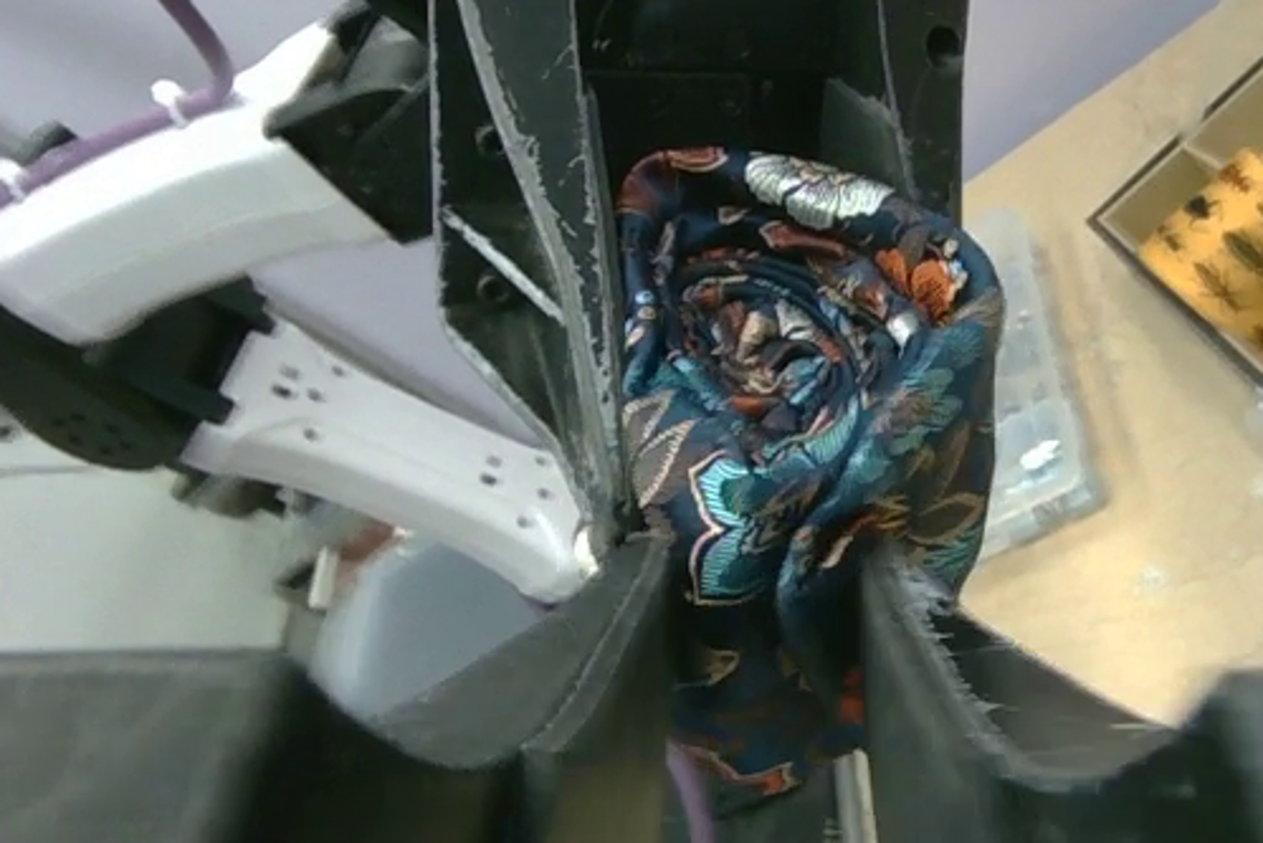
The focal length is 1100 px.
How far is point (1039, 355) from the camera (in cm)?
62.6
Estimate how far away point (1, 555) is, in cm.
173.8
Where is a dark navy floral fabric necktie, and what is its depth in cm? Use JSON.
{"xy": [818, 310], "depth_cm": 15.2}
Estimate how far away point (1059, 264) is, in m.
0.670
